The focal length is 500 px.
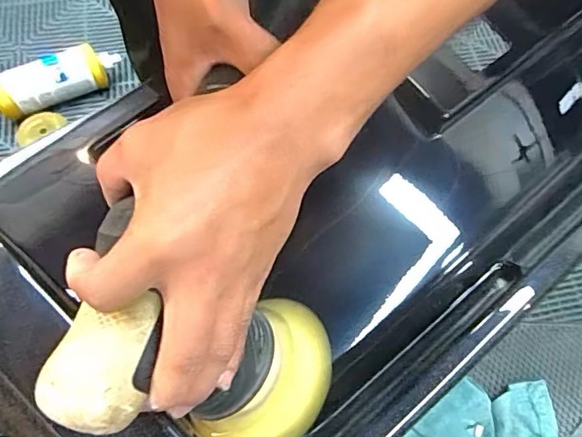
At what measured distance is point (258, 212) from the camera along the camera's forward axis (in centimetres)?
24.3

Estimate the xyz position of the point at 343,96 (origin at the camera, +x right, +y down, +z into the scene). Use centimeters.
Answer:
(2.6, -5.6, 25.0)

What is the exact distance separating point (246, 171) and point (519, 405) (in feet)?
2.282

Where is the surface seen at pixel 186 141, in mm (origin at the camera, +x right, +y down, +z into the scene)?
(-45, -32, 237)

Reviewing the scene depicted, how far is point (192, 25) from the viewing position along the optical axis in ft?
1.042

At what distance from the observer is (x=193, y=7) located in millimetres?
313

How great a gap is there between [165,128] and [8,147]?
3.195 feet

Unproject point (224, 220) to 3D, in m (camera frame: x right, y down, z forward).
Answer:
(-0.029, 0.003, 0.235)

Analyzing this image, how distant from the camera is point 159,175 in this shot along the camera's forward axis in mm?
236

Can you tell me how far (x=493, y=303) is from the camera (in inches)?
13.98

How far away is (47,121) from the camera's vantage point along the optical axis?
106.2cm

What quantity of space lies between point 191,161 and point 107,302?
7.4cm

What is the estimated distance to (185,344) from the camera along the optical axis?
0.774ft

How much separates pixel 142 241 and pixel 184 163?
3.9 centimetres

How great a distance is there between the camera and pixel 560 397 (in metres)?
0.750

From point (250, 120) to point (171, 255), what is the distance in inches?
2.80

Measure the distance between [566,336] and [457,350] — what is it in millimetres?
604

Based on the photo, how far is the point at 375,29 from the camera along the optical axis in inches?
9.78
